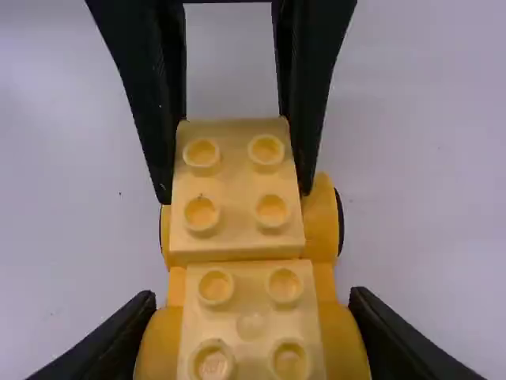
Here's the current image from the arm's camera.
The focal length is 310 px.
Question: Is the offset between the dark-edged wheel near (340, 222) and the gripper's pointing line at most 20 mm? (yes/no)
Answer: No

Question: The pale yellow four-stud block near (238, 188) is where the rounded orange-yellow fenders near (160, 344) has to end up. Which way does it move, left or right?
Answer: Right

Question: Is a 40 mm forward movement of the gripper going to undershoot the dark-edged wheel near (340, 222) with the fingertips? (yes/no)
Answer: No

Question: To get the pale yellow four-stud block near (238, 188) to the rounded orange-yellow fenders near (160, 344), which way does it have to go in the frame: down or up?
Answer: Down

